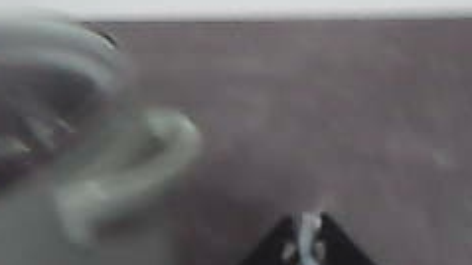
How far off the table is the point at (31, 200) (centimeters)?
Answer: roughly 12.7 cm
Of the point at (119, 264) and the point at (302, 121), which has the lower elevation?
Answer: the point at (302, 121)
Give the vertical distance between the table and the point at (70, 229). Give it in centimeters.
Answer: roughly 10.9 cm
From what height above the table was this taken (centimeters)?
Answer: roughly 28.5 cm
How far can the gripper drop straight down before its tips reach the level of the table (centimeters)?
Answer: roughly 21.0 cm
